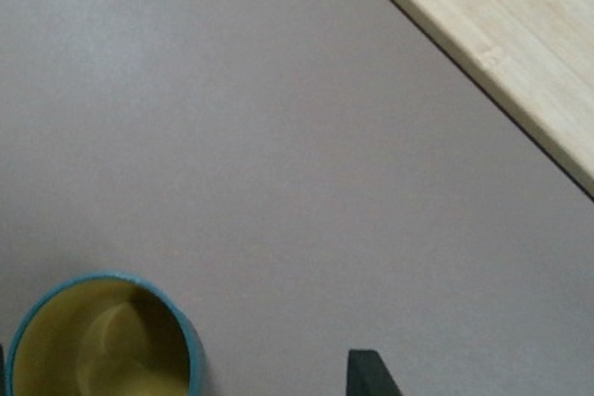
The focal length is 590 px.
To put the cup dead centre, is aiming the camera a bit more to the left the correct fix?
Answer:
yes
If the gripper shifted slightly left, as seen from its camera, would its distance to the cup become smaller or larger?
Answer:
smaller
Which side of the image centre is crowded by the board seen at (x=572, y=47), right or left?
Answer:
right
